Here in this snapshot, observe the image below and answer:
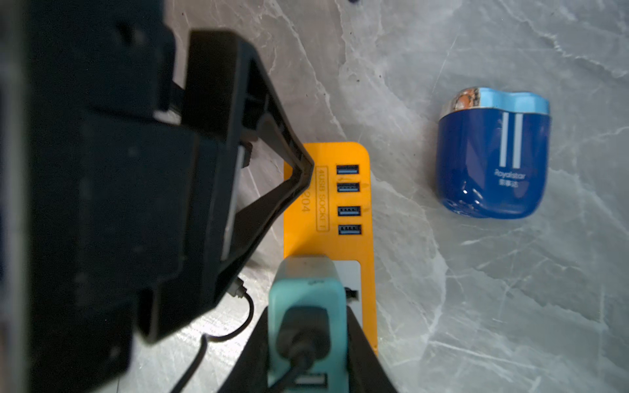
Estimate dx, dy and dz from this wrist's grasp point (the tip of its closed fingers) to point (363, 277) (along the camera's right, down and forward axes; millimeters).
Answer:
(29, -8, 22)

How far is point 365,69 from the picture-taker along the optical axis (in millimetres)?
162

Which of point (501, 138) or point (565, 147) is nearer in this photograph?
point (501, 138)

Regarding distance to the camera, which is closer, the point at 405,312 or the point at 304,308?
the point at 304,308

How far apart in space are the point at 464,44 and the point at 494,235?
128mm

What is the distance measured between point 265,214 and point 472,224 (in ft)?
0.460

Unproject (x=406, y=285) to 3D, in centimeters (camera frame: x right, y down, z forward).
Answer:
(6.5, 5.7, 14.5)

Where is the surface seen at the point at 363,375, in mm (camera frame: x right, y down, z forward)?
(16, 47, 61)

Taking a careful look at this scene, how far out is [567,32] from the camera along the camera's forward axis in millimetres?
157

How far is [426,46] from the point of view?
16.1 cm

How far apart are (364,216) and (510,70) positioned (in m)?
0.151

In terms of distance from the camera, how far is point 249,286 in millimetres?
150

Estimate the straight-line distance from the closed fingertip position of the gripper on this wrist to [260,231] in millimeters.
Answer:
42

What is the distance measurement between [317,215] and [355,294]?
0.044 metres

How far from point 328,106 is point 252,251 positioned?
11.8cm

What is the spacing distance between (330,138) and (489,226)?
120 millimetres

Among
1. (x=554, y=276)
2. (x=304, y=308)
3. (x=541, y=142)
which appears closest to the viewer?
(x=304, y=308)

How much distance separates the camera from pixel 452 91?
157 mm

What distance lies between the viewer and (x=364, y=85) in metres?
0.160

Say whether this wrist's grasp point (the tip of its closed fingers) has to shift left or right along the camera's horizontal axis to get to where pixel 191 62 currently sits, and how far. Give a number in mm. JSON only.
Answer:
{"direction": "left", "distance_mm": 27}

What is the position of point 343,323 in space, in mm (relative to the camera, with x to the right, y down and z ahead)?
(12, 40, 73)

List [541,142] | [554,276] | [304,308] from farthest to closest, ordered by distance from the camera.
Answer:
[554,276]
[541,142]
[304,308]

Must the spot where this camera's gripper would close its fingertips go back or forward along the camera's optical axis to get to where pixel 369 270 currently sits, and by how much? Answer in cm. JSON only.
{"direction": "forward", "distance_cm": 2.2}

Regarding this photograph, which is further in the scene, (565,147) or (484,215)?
(565,147)

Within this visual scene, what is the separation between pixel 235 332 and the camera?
14.7cm

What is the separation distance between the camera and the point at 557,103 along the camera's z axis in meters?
0.152

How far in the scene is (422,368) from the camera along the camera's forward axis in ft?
0.457
